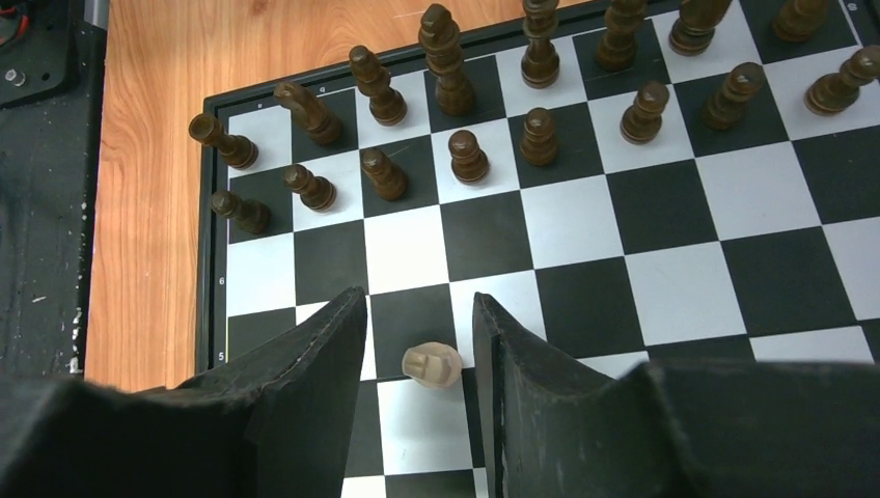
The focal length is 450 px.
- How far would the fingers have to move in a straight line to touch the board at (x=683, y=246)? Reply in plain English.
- Estimated at 10.7 cm.
